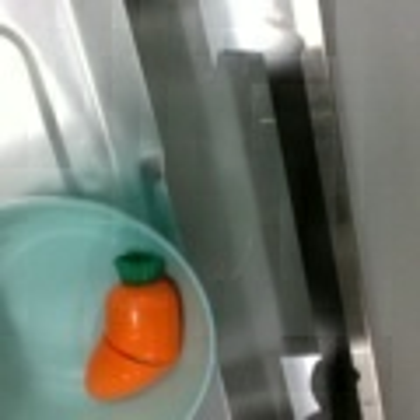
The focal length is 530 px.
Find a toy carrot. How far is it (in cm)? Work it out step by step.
Location: (141, 341)
Opposite edges: (107, 320), (178, 340)
Size in pixels = sqrt((178 - 107)**2 + (340 - 320)**2) = 74 px
Actual size ~ 3.3 cm
Depth = focal length * actual size / size in pixels = 530 * 3.3 / 74 = 23.6 cm
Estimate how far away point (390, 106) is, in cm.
29.7
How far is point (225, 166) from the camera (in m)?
0.269
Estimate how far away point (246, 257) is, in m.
0.289
